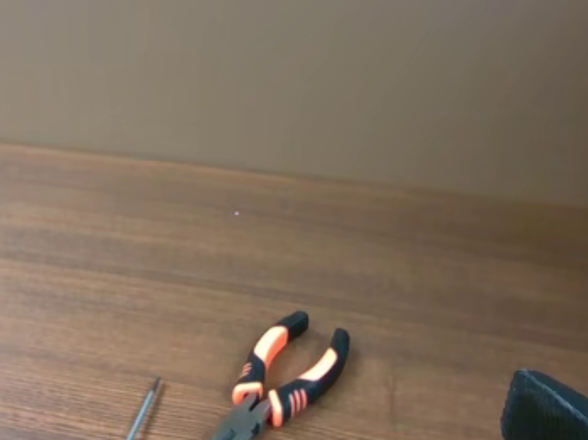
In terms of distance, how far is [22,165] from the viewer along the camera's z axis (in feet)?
1.906

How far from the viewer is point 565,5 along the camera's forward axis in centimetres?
55.1

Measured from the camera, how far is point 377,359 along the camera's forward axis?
38.8 cm

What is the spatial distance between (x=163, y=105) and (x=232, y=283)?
0.866ft

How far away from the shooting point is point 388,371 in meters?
0.379

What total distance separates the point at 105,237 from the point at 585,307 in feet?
1.338

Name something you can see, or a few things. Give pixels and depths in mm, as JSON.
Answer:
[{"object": "pliers", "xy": [277, 398], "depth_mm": 324}]

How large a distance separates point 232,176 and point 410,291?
248mm

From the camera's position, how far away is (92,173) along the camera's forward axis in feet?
1.904

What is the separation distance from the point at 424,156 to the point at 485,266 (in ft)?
0.533

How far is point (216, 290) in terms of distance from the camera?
1.415 ft

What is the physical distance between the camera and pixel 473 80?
1.927 ft

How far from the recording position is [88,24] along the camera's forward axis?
566 mm

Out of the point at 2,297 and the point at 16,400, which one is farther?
the point at 2,297

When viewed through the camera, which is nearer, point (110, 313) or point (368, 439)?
point (368, 439)

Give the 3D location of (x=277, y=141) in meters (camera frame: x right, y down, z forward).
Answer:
(-0.021, -0.090, 0.624)

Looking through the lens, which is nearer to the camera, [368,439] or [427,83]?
[368,439]

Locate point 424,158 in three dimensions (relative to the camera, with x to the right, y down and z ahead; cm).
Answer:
(14.4, -7.0, 63.0)
